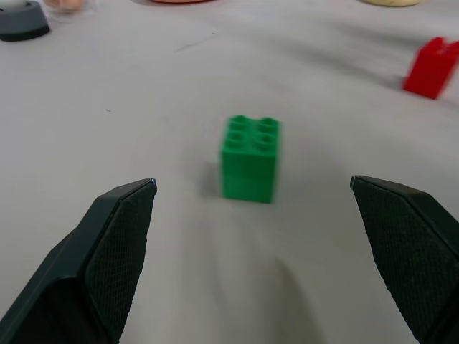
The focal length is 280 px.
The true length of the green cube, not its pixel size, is 5 cm.
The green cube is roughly 3 cm across.
